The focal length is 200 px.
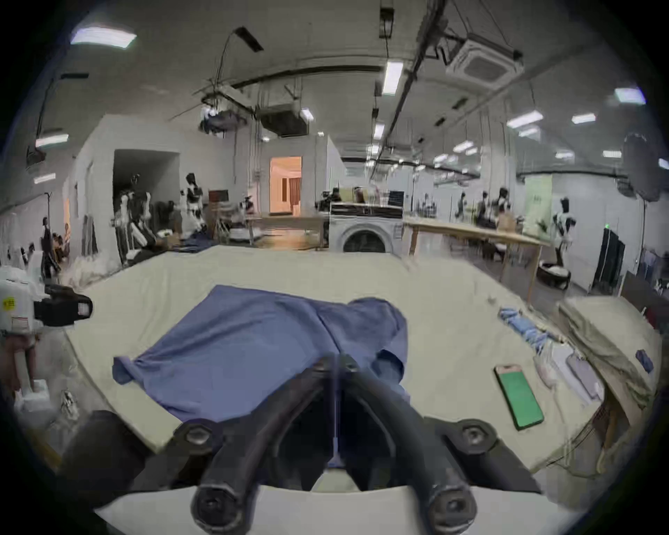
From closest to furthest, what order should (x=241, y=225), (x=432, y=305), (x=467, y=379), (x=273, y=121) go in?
(x=467, y=379)
(x=432, y=305)
(x=241, y=225)
(x=273, y=121)

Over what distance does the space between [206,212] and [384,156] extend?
6.746 meters

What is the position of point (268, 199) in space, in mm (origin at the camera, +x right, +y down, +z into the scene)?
(-2291, -2366, 6338)

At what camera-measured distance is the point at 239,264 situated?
2.891 feet

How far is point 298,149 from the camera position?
5729mm

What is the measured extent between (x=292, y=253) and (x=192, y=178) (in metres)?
3.550

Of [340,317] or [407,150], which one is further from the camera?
[407,150]

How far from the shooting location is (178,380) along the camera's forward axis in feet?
0.824

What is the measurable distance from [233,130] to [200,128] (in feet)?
3.750

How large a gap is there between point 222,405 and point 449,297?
0.718 meters

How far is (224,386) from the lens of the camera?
0.270m

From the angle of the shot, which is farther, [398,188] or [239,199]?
[398,188]

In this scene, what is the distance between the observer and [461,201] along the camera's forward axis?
5.428 m

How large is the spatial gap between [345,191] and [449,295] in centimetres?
680.2

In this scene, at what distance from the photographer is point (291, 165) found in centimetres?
597.6

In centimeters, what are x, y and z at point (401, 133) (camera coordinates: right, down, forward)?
(280.8, -560.7, 673.7)

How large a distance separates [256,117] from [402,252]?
5.470 metres

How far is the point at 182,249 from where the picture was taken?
102.8cm

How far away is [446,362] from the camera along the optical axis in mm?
344

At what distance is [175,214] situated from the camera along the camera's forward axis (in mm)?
3676

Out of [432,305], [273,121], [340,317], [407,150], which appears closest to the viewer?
[340,317]

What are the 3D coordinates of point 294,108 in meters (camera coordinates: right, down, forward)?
(-1.078, -4.286, 4.163)

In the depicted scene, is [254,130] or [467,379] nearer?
[467,379]
